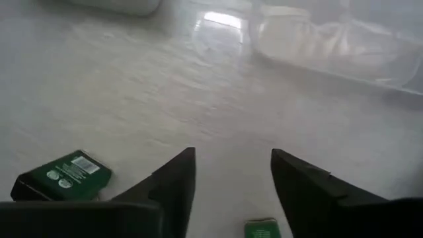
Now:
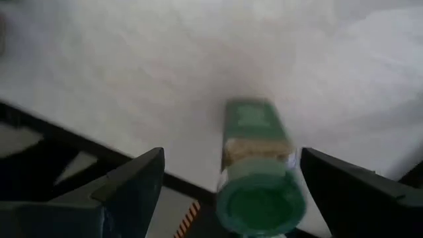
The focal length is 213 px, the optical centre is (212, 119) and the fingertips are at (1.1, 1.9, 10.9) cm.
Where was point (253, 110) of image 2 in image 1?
[264, 232]
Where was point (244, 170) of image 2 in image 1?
out of view
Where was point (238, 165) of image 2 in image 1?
out of view
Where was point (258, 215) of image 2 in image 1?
out of view
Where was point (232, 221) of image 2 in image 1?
out of view
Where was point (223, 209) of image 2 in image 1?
out of view
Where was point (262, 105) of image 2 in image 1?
[271, 224]
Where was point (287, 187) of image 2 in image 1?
out of view
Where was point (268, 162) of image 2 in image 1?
out of view
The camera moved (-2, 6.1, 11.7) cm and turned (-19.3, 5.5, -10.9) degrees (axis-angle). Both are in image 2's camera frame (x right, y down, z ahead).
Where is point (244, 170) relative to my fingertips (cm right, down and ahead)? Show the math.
Match in image 1: out of view, so can't triangulate
Depth ≈ 10.4 cm
Right of the camera = (x - centre x) · depth / focal length = (244 - 212) · 10.4 / 213 = 1.6 cm
Down from the camera = (y - centre y) · depth / focal length = (170 - 119) · 10.4 / 213 = 2.5 cm
Offset = (right, down, depth) - fingertips = (1.6, 2.5, 10.4) - (1.1, 1.9, 10.9) = (0.5, 0.6, -0.5) cm
If I closed now, would that point be between the fingertips? yes
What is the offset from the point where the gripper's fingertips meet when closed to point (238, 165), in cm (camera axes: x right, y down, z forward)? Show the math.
Match in image 1: out of view, so can't triangulate
Depth ≈ 11.1 cm
Right of the camera = (x - centre x) · depth / focal length = (238 - 212) · 11.1 / 213 = 1.4 cm
Down from the camera = (y - centre y) · depth / focal length = (165 - 119) · 11.1 / 213 = 2.4 cm
Offset = (right, down, depth) - fingertips = (1.4, 2.4, 11.1) - (1.1, 1.9, 10.9) = (0.3, 0.5, 0.2) cm
If I closed now, would that point be between the fingertips? yes
